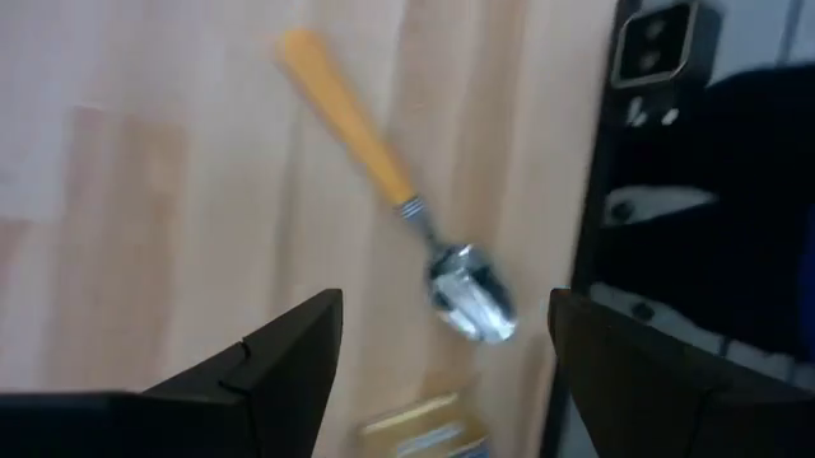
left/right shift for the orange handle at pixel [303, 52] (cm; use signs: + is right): -6
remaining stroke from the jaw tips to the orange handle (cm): 11
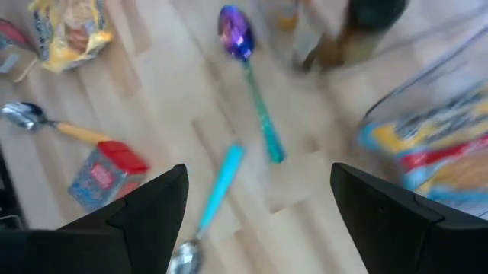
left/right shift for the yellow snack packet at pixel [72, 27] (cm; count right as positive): -25
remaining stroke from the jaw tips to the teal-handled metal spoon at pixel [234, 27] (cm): 23
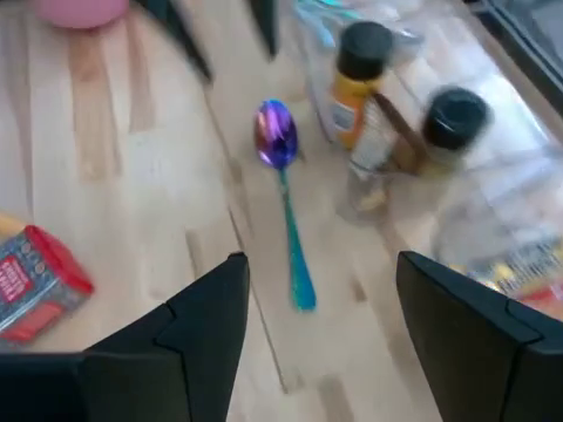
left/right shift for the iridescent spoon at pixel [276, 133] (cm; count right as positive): -3
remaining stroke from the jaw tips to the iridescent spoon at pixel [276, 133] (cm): 26
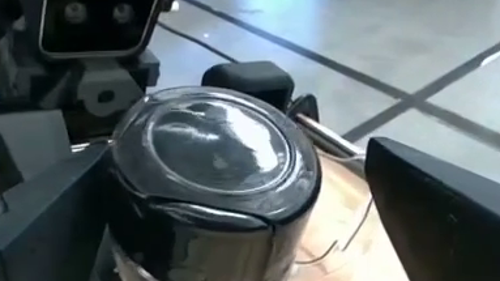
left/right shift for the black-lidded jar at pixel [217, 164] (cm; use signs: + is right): -1
